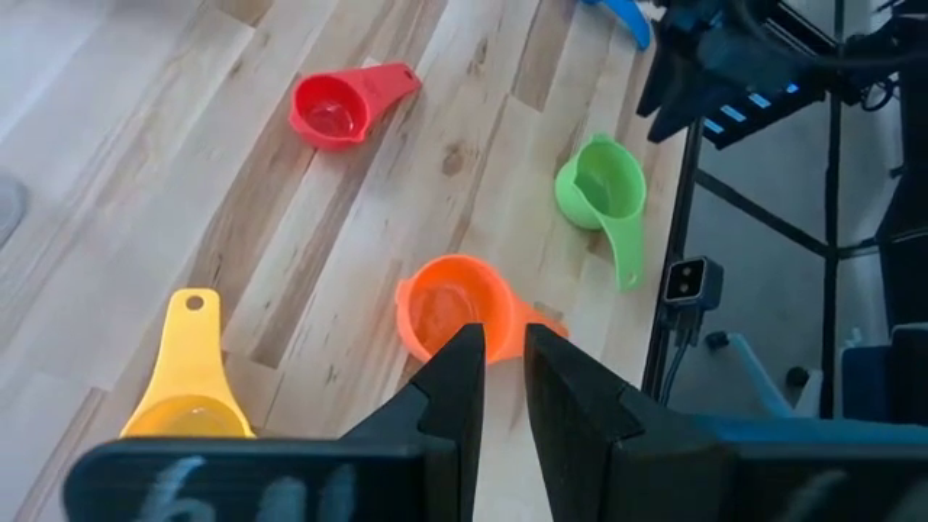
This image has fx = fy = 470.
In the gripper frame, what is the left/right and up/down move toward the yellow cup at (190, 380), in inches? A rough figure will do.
Left 7 in and down 4 in
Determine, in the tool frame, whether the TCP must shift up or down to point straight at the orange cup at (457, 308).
Down
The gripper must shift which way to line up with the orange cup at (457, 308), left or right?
Left
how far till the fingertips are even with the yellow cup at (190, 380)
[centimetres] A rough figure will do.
15 cm
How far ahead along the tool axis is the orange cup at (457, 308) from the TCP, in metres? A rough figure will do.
0.26 m
